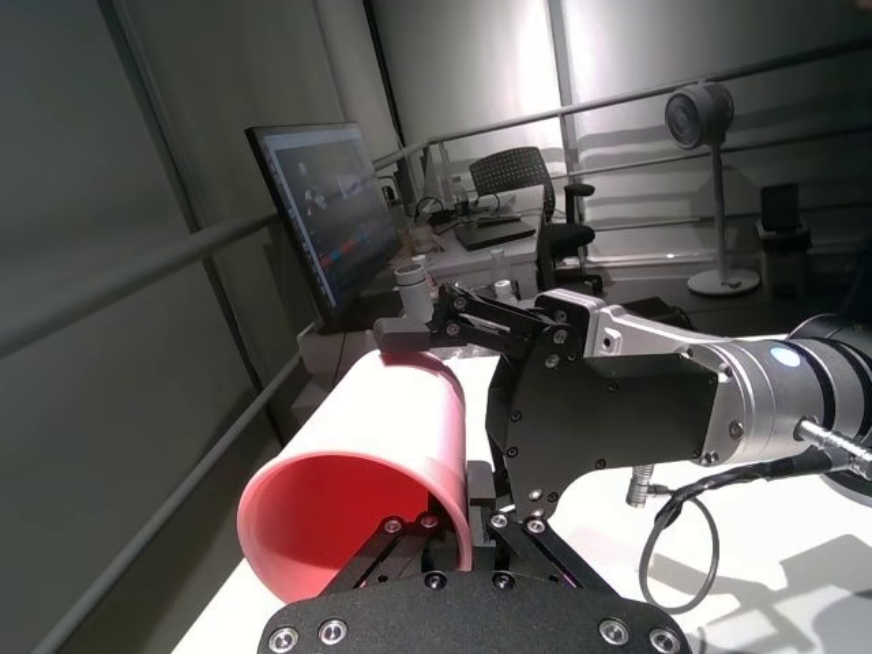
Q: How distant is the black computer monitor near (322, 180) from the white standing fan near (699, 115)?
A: 1891mm
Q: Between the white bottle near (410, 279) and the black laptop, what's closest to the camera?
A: the white bottle
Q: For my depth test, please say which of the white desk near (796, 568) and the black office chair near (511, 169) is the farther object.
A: the black office chair
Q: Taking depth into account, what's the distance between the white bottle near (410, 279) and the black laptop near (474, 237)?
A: 664mm
